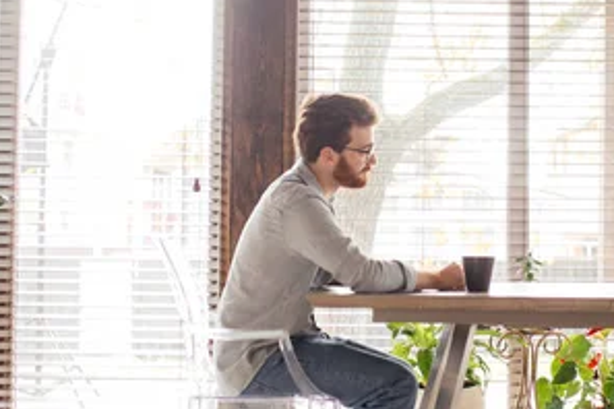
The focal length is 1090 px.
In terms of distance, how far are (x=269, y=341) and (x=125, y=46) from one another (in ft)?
5.46

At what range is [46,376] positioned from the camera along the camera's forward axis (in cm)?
412

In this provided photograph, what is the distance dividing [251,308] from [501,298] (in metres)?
0.73

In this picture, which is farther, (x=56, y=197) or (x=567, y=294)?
(x=56, y=197)

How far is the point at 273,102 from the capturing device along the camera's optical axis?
13.2 feet

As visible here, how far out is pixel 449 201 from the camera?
4016 millimetres

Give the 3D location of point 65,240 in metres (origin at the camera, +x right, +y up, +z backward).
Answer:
(-0.88, -0.13, -4.13)

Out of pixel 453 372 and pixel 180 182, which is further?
pixel 180 182

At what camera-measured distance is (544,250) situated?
4.00 metres

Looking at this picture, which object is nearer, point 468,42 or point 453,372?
point 453,372

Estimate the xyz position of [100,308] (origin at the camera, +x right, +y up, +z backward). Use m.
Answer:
(-0.75, -0.38, -4.11)

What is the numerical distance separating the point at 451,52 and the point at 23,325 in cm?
186

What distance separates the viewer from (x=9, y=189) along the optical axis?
4135mm

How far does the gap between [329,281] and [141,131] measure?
127 cm

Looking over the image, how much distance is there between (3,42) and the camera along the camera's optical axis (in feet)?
13.6

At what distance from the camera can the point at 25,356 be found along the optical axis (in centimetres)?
413

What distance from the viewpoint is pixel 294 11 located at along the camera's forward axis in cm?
404

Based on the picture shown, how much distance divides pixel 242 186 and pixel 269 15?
636 mm

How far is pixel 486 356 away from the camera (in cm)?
413

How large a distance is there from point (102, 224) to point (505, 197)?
149 cm

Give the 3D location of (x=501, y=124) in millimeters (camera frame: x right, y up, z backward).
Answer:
(720, 295, -4012)
